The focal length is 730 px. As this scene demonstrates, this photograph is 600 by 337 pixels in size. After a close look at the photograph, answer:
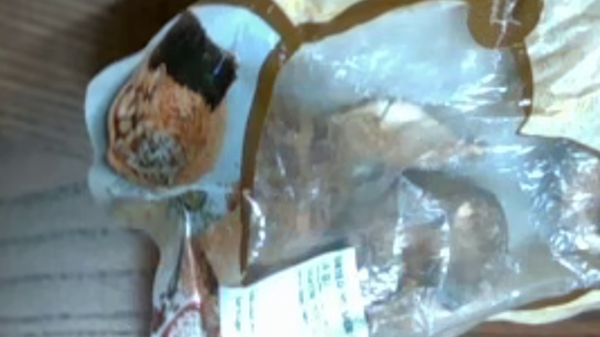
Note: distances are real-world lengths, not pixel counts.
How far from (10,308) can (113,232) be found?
0.124 feet

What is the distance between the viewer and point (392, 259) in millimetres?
202

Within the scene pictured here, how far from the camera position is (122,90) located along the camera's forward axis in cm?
16.2

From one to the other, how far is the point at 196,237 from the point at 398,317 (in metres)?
0.06

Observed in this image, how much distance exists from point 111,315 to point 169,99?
0.268 feet

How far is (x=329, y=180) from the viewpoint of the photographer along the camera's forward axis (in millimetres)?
189

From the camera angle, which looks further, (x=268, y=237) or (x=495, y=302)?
(x=495, y=302)

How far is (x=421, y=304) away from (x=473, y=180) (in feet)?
0.12

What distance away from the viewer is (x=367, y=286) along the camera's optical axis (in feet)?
0.66

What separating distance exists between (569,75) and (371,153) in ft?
0.19

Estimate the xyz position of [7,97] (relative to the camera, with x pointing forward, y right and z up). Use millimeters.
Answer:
(182, -75, 18)

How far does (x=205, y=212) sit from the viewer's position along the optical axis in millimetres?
180

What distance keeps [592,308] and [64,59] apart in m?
0.20

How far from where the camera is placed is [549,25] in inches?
7.76

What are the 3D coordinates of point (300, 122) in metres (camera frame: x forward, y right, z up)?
(0.180, 0.000, 0.011)

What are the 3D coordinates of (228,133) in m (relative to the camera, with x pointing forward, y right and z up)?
(0.174, -0.017, 0.008)

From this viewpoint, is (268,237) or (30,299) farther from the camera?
(30,299)

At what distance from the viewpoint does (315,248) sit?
19.2 centimetres

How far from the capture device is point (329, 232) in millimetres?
192

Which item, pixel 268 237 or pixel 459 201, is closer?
pixel 268 237

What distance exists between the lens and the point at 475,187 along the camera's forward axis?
0.21m
